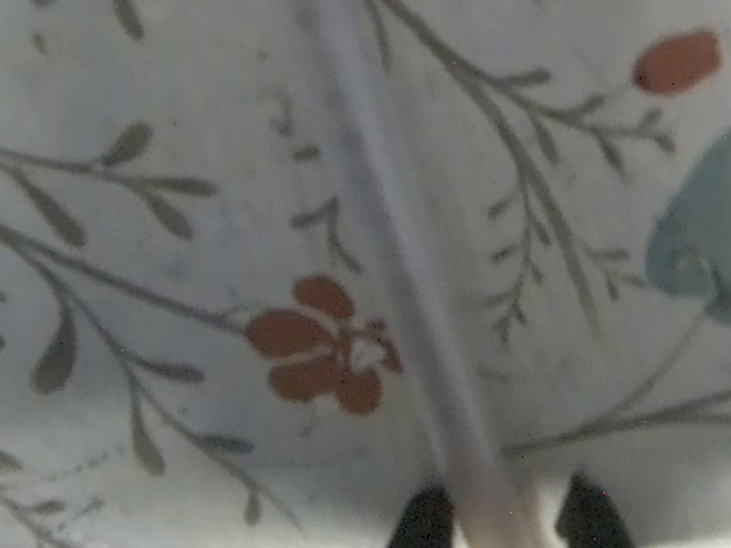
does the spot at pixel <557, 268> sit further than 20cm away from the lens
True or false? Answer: false
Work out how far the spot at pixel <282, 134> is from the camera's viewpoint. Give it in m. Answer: 0.080m
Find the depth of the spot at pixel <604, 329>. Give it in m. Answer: 0.084m
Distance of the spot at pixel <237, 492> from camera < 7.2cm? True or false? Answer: false
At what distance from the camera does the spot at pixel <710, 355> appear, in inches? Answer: 3.3in
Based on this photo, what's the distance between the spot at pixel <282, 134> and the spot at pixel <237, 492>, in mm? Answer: 48mm
